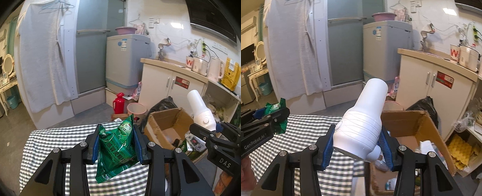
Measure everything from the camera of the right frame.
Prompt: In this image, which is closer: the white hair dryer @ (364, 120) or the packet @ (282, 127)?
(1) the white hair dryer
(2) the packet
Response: (1)

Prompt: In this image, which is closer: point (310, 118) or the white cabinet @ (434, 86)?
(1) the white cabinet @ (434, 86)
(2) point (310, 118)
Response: (2)

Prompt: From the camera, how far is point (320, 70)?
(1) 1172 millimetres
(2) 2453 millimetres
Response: (1)

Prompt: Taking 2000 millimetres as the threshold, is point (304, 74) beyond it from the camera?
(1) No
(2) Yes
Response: (1)

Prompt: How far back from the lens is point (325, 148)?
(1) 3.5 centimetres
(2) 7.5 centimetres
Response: (2)

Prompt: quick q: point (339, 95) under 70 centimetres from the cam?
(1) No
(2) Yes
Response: (1)

